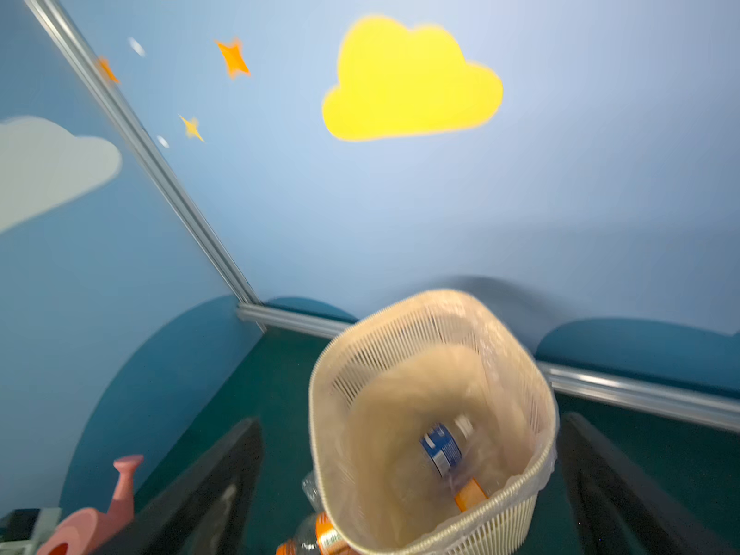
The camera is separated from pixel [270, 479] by 655mm.
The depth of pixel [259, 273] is 848mm.
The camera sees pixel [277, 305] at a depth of 925mm.
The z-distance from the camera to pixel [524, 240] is 423mm.
